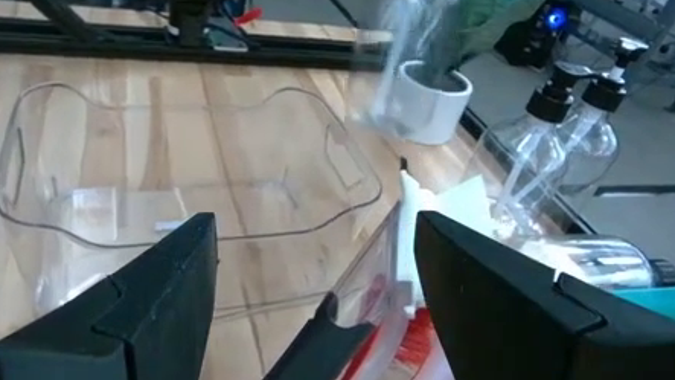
What distance separates the spot at column 669, row 58 from the camera? Round it. Don't use digits.
Three hundred seventy-six centimetres.
Could you estimate how far the spot at column 599, row 273 is from the camera? Round it. Don't use digits.
Forty-two centimetres.
What distance separates the spot at column 255, row 98 from the camera? Round it. Don't use digits.
Sixty-four centimetres.
How far away does the spot at column 511, row 72 sit from the point where this was shot? Round it. Don't use digits.
Three hundred sixty-eight centimetres.
Out of the spot at column 189, row 38 and the spot at column 294, row 299, which one is the farther away?
The spot at column 189, row 38.
How far away does the spot at column 444, row 150 sit from the point where this was shot? Round it. Don't use digits.
Sixty-five centimetres.
How far is the spot at column 669, row 58 to the spot at column 511, row 72? Round it. Don't use digits.
One hundred thirteen centimetres.
